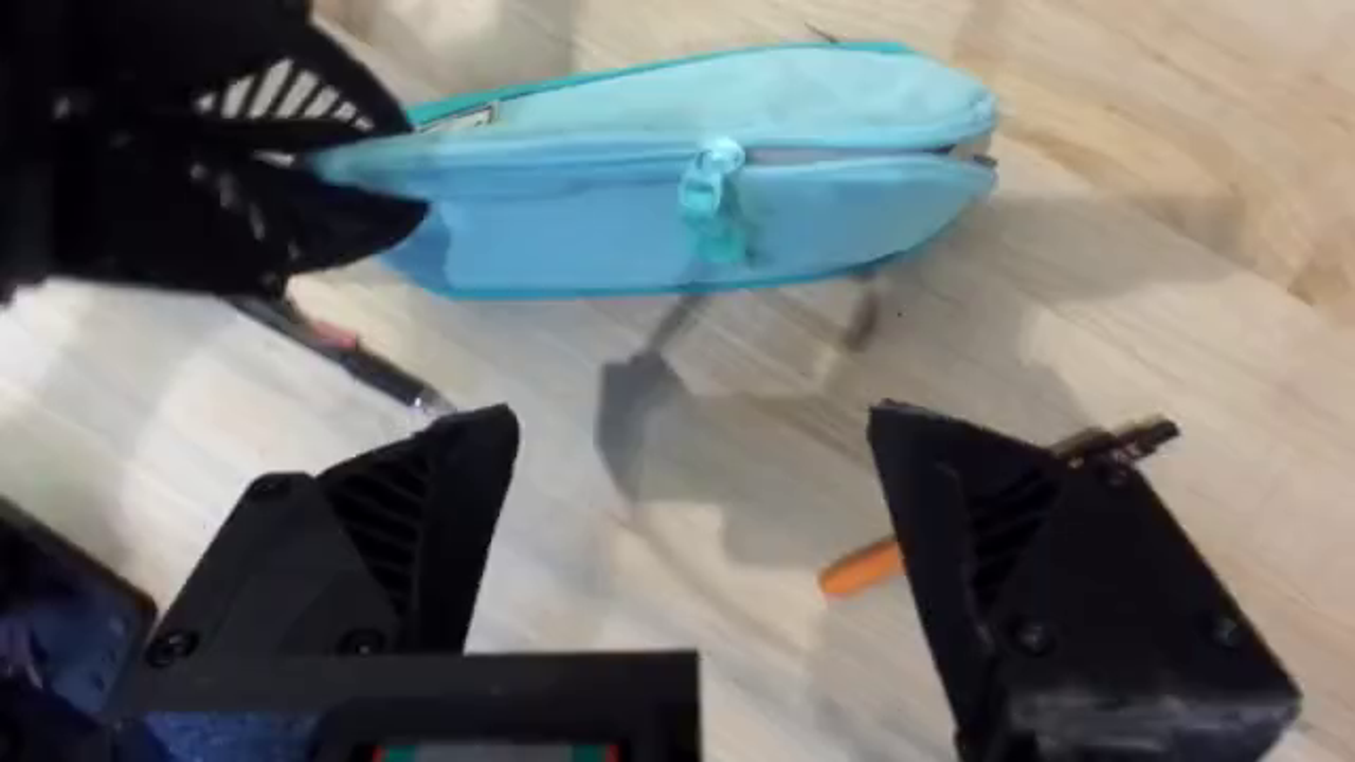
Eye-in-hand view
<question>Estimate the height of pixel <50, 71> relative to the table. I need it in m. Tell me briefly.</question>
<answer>Its height is 0.161 meters.</answer>
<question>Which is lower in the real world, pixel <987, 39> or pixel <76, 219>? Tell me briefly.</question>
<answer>Pixel <987, 39> is lower.</answer>
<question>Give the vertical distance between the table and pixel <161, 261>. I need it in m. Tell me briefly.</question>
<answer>Its height is 0.142 meters.</answer>
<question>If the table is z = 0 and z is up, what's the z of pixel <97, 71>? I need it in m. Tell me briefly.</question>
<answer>It's 0.149 meters up.</answer>
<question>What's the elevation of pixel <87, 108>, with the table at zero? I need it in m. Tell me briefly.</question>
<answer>It's 0.151 meters up.</answer>
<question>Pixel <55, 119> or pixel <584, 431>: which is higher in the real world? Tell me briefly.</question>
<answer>Pixel <55, 119> is higher.</answer>
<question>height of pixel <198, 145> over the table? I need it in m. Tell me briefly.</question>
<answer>It's 0.128 meters up.</answer>
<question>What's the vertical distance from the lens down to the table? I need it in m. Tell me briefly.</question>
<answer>It's 0.313 meters up.</answer>
